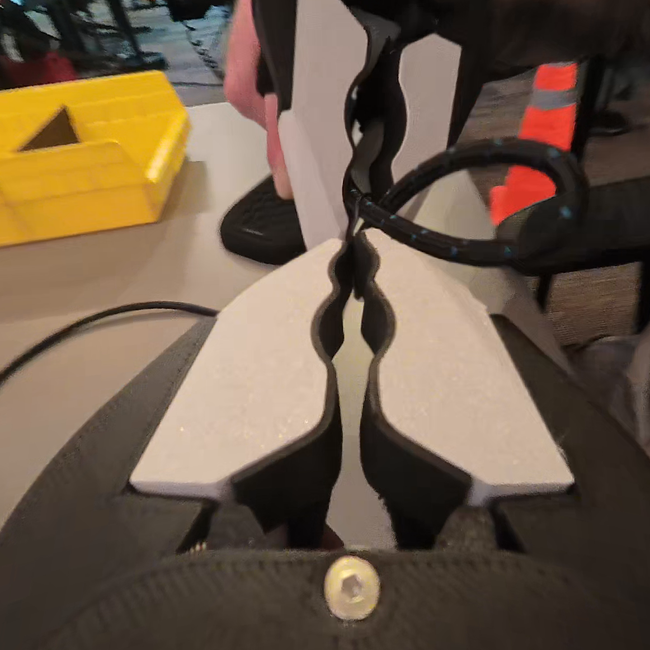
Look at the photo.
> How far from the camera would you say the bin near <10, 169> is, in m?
0.439m
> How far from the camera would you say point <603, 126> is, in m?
1.842m
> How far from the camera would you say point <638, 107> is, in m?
1.984m
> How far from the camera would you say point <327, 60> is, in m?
0.141m
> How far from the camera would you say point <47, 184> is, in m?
0.456m
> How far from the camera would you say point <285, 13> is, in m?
0.136m
